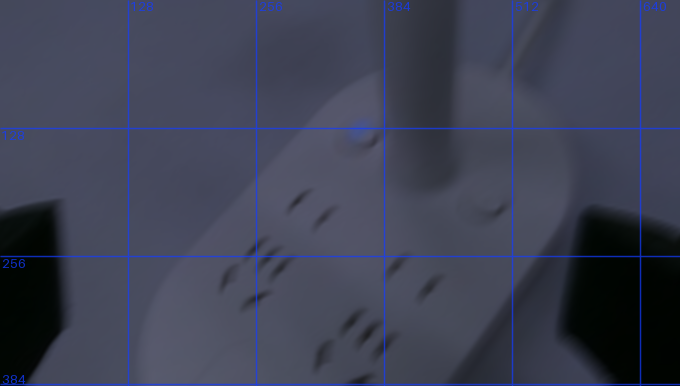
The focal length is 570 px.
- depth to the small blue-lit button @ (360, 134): 219 mm
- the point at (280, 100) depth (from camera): 275 mm
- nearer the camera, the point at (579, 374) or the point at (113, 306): The point at (579, 374)
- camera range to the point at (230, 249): 204 mm
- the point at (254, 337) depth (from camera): 186 mm
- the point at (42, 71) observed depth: 316 mm
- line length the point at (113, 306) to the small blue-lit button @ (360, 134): 127 mm
